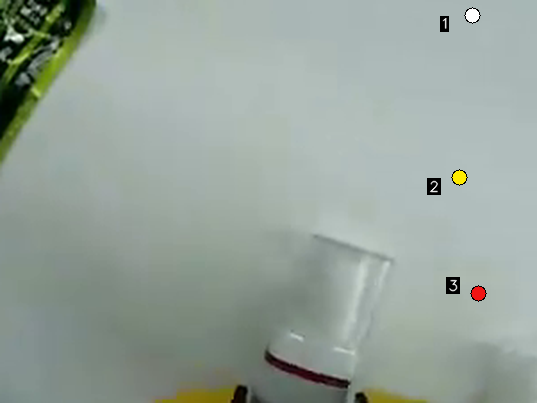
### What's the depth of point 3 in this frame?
0.125 m

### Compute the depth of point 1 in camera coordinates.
0.131 m

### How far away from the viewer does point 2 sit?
0.128 m

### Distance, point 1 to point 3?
0.116 m

